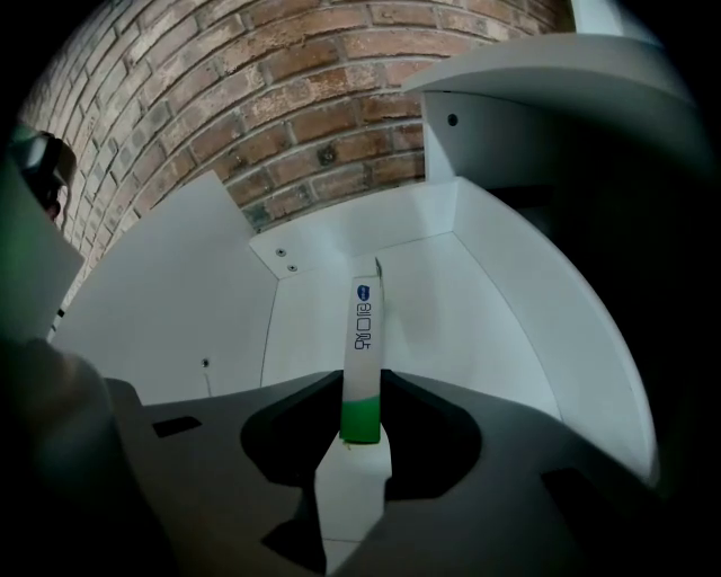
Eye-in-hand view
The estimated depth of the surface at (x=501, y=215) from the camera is 137 mm.
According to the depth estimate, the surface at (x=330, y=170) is 282 mm from the camera.
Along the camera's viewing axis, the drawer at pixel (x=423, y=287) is 197 mm out.
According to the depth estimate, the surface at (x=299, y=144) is 236 mm from the camera.
